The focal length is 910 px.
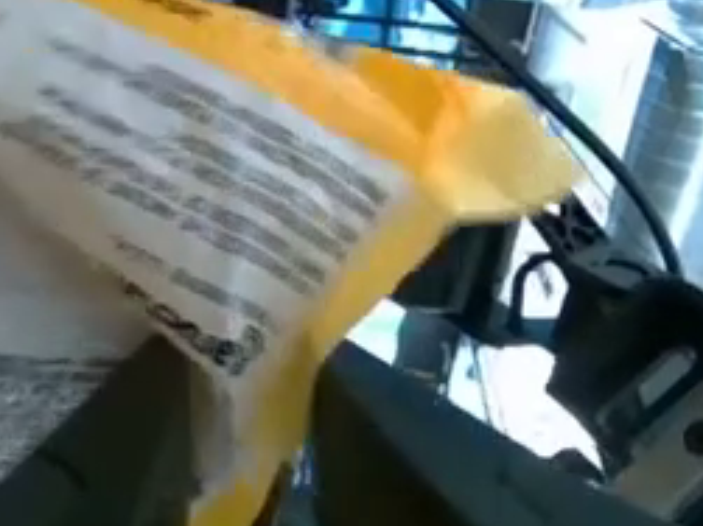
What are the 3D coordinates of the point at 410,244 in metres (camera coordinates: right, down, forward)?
(0.006, -0.002, 0.102)

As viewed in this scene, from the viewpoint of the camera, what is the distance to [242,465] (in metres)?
0.100

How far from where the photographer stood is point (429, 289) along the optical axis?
1.685ft

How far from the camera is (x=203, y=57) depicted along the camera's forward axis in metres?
0.094

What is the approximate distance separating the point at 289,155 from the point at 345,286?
0.050 feet

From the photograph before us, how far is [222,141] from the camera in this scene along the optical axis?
94mm

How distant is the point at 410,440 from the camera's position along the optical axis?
0.080 meters

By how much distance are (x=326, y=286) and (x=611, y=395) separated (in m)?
0.122

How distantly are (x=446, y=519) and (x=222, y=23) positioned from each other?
5.5 centimetres

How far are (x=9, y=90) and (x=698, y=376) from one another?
0.152m

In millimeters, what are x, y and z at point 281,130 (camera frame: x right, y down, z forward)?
(-8, -14, 96)

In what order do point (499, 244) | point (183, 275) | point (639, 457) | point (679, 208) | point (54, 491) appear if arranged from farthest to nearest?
point (679, 208) > point (499, 244) > point (639, 457) > point (183, 275) > point (54, 491)

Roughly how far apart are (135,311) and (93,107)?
0.075 ft

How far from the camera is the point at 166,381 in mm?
89

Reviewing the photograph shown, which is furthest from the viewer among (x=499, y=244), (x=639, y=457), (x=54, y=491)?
(x=499, y=244)

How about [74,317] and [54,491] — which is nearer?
[54,491]

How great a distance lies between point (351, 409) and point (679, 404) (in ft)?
0.398

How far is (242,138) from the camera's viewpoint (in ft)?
0.309

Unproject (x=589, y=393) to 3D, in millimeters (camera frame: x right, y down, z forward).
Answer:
(47, 26, 204)

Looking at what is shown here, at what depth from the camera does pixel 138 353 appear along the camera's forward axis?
0.313ft

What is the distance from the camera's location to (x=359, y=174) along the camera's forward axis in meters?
0.099

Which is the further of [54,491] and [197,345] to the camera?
[197,345]

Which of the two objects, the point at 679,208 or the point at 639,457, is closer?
the point at 639,457
